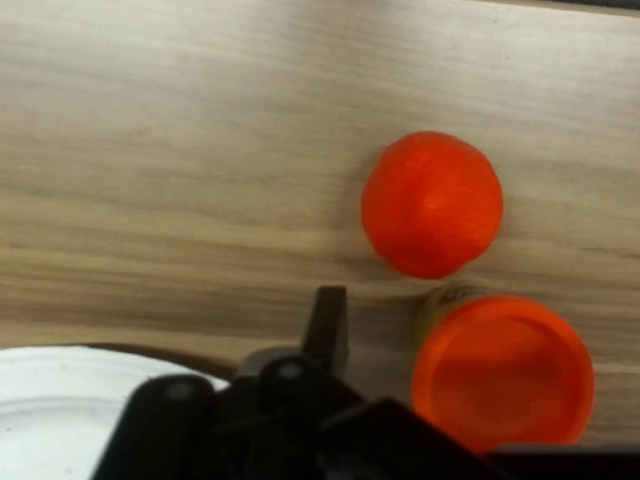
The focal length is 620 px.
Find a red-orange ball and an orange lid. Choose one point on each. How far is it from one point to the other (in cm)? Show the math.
Red-orange ball: pixel (433, 192), depth ≈ 16.6 cm
Orange lid: pixel (505, 364), depth ≈ 17.0 cm
Offset across the image ≈ 5.1 cm
Depth offset = 17.0 - 16.6 = 0.4 cm
Distance = √(offset across the image² + depth offset²) = √(5.1² + 0.4²) = 5.1 cm
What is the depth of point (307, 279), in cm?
21.4
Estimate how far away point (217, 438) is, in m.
0.107
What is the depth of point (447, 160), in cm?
17.2
